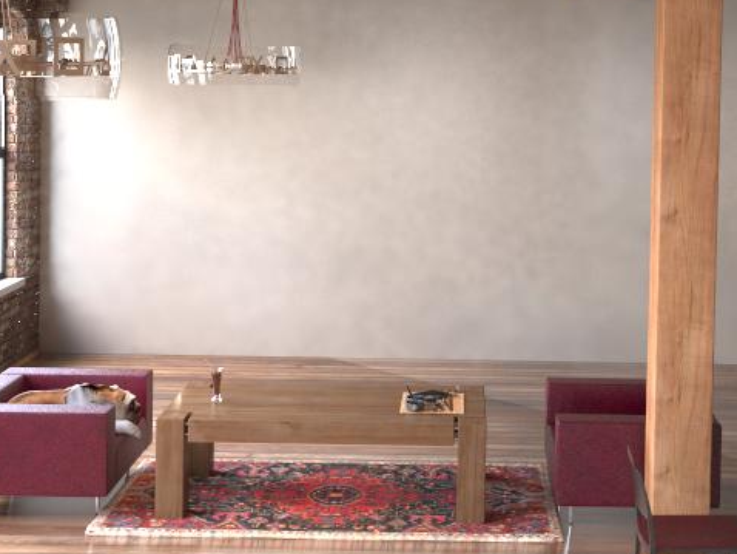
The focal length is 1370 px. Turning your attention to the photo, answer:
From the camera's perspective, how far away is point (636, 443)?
721 centimetres

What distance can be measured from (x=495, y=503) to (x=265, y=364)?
13.1ft

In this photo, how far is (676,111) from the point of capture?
660 centimetres

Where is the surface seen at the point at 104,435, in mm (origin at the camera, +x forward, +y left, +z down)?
(7416, 1372, 815)

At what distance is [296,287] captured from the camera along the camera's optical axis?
38.1 feet

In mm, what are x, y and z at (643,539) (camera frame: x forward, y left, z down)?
(5101, -1015, 959)

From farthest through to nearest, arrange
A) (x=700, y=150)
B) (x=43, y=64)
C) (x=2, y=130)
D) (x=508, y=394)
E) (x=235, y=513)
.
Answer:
(x=2, y=130), (x=508, y=394), (x=235, y=513), (x=700, y=150), (x=43, y=64)

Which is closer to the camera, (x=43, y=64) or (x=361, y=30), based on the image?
(x=43, y=64)

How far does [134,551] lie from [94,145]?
5.21m

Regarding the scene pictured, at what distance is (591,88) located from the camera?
1121cm

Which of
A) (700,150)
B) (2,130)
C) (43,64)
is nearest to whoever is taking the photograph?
(43,64)

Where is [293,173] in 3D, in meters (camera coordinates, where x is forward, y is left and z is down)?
(11.49, 0.62, -0.87)

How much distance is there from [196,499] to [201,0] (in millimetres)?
4949

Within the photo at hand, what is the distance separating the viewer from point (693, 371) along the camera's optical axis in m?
6.79

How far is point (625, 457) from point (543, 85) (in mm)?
4743

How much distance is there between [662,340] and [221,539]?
8.12 ft

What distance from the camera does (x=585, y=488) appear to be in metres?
7.26

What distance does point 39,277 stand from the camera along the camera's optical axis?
1175cm

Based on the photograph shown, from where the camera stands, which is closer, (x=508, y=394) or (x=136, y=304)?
(x=508, y=394)

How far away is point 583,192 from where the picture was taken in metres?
11.3

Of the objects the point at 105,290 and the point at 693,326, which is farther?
the point at 105,290

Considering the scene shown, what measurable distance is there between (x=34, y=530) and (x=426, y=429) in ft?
6.85

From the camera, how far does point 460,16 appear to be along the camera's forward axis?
36.7 ft
